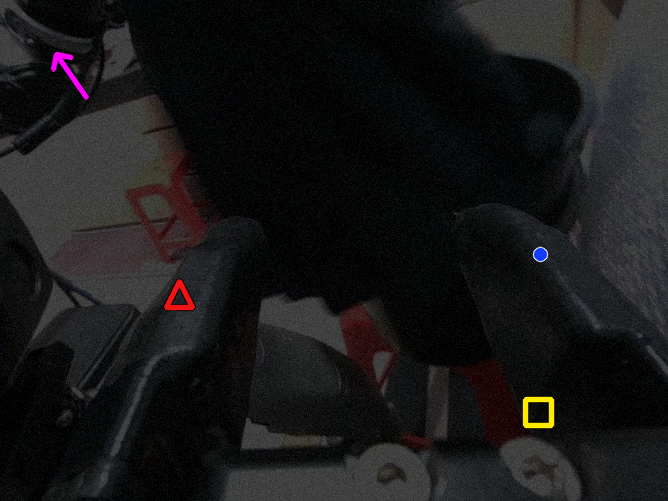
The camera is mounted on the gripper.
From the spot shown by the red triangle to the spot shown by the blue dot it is 0.06 m.
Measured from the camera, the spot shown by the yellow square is 0.07 m away.
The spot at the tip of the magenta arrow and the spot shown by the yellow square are 0.35 m apart.
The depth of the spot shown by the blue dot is 0.07 m.
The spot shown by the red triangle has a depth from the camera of 0.06 m.
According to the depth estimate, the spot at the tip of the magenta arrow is 0.28 m from the camera.
